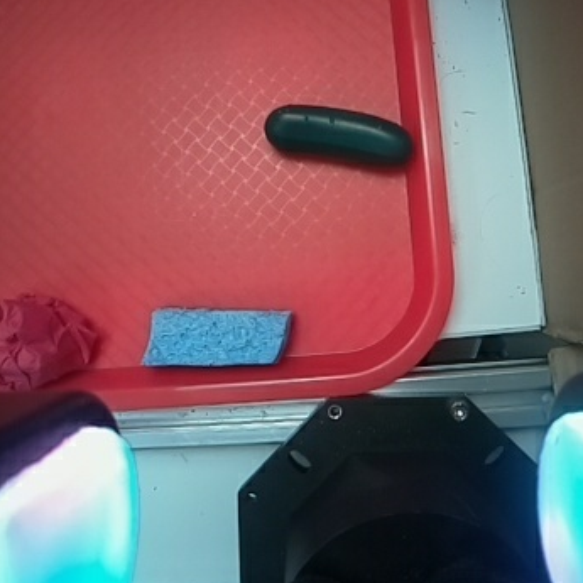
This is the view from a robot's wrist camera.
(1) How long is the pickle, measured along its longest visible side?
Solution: 7.3 centimeters.
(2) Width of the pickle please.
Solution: About 2.7 centimeters across.
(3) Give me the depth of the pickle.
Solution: Roughly 27.4 centimeters from the viewpoint.
